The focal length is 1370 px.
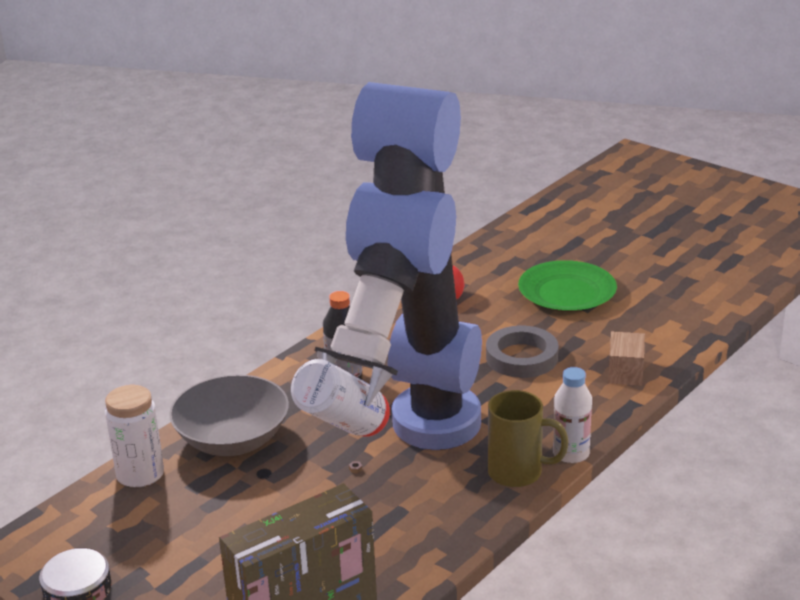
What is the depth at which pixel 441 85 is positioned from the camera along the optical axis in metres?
5.217

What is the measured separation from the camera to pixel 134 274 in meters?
4.087

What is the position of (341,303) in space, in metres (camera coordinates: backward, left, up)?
(-2.028, 0.086, -0.005)

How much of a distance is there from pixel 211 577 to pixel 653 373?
0.761 metres

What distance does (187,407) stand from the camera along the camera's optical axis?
6.568 feet

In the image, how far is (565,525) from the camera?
120.34 inches

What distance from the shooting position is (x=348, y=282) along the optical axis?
4.006 metres

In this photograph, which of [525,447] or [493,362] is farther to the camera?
[493,362]

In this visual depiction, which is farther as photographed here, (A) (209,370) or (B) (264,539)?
(A) (209,370)

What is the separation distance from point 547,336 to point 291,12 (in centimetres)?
333.7

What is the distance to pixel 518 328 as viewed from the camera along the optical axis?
2.178m

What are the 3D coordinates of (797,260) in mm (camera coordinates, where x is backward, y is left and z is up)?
(-2383, -689, 68)

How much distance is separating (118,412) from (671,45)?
3520mm

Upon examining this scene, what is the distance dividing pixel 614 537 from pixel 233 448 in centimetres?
135.4

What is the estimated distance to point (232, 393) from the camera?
2.036 metres

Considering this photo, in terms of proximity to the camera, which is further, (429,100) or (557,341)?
(557,341)

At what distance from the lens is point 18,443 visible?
133.19 inches

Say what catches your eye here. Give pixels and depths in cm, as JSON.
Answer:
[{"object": "mug", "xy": [519, 438], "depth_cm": 183.5}]
